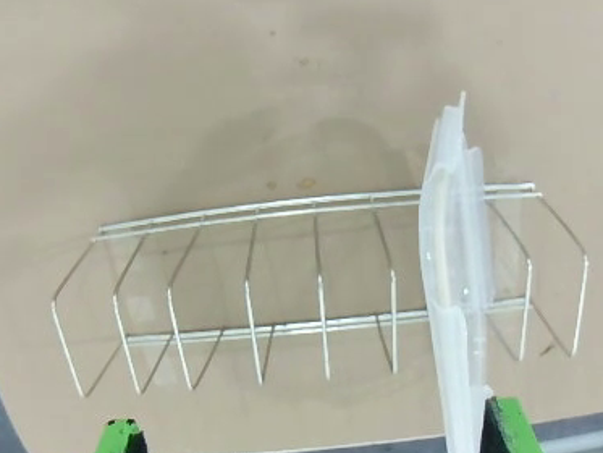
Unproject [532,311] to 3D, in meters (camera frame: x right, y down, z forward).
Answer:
(0.171, 0.060, 0.409)

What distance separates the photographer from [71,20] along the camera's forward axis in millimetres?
348

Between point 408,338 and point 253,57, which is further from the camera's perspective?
point 408,338

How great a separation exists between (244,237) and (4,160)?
182 mm

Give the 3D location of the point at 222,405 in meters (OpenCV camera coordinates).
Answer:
(-0.063, 0.139, 0.444)

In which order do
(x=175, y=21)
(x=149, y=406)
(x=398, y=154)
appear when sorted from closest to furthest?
1. (x=175, y=21)
2. (x=398, y=154)
3. (x=149, y=406)

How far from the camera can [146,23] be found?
349mm

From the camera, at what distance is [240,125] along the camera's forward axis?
370 millimetres

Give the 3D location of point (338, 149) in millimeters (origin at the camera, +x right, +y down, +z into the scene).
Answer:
(23, -49, 374)

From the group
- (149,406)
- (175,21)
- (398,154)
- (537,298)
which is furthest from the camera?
(149,406)

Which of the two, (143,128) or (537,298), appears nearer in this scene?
(143,128)

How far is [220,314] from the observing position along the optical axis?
16.38 inches

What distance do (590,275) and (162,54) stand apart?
33.6 centimetres

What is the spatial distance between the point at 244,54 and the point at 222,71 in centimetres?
1.8

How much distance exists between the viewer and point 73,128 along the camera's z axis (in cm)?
37.2

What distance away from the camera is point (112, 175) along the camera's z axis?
15.08 inches

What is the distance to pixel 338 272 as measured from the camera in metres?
0.404

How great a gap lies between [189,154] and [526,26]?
0.755 ft

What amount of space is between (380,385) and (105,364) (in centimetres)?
21.4

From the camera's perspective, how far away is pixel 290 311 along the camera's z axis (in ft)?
1.357

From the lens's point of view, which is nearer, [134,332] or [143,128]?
[143,128]

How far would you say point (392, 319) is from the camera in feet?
1.321

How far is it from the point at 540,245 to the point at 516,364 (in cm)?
10.0
